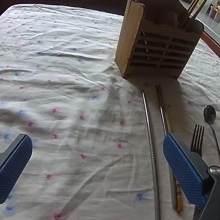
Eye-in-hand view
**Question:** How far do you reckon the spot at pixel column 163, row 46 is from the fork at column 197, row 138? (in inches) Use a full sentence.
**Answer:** The straight-line distance between the spot at pixel column 163, row 46 and the fork at column 197, row 138 is 6.7 in.

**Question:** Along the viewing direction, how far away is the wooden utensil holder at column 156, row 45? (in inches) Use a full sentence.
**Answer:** The wooden utensil holder at column 156, row 45 sits 11.2 in from the camera.

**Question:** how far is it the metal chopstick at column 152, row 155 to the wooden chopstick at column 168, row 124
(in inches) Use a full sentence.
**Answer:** The distance from the metal chopstick at column 152, row 155 to the wooden chopstick at column 168, row 124 is 2.5 in.

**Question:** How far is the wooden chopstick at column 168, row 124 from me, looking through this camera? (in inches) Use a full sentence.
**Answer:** The photo places the wooden chopstick at column 168, row 124 at a depth of 10.4 in.

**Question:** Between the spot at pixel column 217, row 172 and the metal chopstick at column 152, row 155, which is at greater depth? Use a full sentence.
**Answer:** Of the two, the spot at pixel column 217, row 172 and the metal chopstick at column 152, row 155, the farther is the metal chopstick at column 152, row 155.

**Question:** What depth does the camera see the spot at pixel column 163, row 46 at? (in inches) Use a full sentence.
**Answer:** The camera is separated from the spot at pixel column 163, row 46 by 11.4 in.

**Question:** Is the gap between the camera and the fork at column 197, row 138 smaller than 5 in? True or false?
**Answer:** False.

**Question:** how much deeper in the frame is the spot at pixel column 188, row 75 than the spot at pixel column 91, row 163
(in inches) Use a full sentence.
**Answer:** The spot at pixel column 188, row 75 sits deeper in the scene than the spot at pixel column 91, row 163, by 7.7 in.

